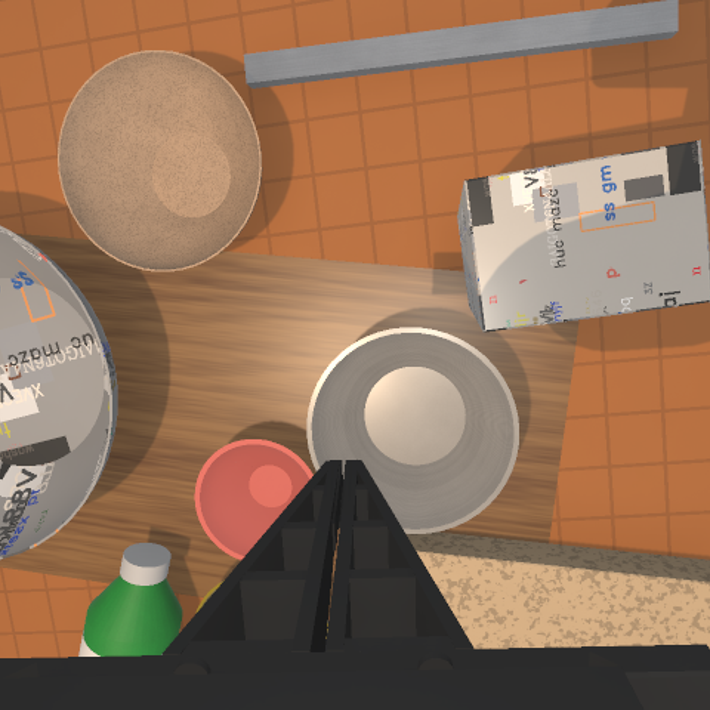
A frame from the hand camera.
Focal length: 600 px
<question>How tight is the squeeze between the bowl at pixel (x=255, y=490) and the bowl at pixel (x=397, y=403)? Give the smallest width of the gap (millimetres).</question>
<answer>~14 millimetres</answer>
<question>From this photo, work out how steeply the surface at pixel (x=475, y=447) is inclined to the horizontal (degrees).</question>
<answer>~55°</answer>
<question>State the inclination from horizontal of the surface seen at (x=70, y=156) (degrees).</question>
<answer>~70°</answer>
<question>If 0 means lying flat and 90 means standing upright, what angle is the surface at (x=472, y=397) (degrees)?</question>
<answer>~54°</answer>
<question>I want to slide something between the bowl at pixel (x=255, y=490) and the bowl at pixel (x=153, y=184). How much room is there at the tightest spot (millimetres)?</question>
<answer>~110 millimetres</answer>
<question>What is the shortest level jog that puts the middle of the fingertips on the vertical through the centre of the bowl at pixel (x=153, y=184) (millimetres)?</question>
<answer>~179 millimetres</answer>
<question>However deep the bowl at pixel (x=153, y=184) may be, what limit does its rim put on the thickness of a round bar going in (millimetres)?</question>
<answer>~120 millimetres</answer>
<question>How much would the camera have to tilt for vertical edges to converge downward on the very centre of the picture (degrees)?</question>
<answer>~12°</answer>
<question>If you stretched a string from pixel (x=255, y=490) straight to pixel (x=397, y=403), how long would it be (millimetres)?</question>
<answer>~117 millimetres</answer>
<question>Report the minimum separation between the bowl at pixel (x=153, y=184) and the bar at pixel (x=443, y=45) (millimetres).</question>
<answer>~22 millimetres</answer>
